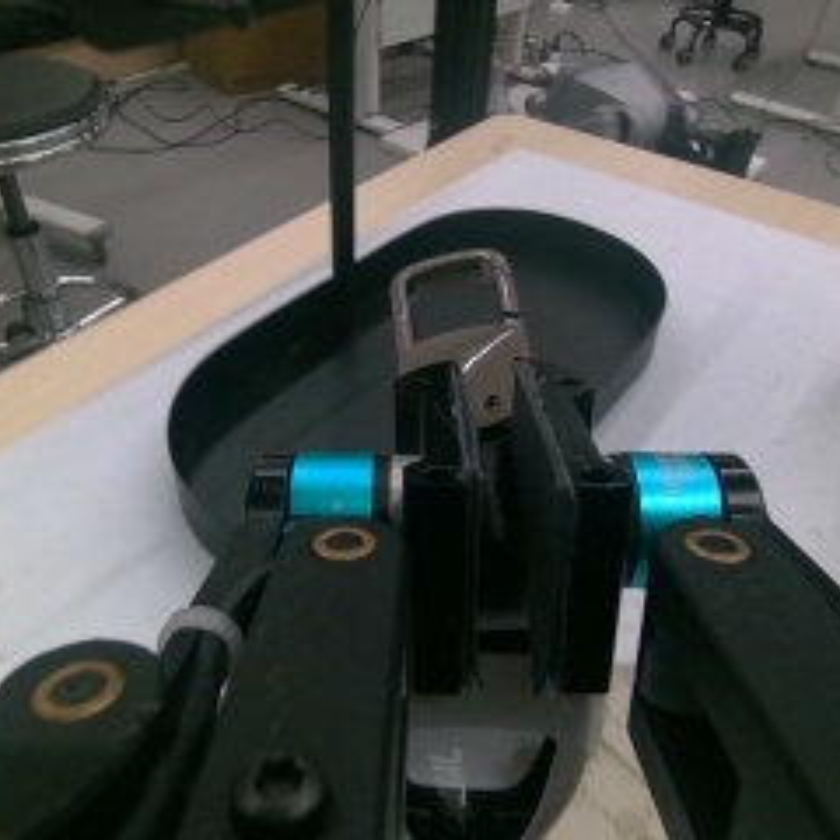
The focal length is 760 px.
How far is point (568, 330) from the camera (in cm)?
42.8
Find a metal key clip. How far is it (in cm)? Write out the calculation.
Position in the image: (484, 348)
Edges: (397, 354), (524, 329)
Apparent size = sqrt((524 - 397)^2 + (354 - 329)^2) = 129 px
Actual size: about 2.1 cm
Depth = focal length * actual size / apparent size = 760 * 2.1 / 129 = 12.4 cm
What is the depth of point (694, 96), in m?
2.582
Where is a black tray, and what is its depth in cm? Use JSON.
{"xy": [288, 390], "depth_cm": 37.5}
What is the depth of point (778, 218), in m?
0.584
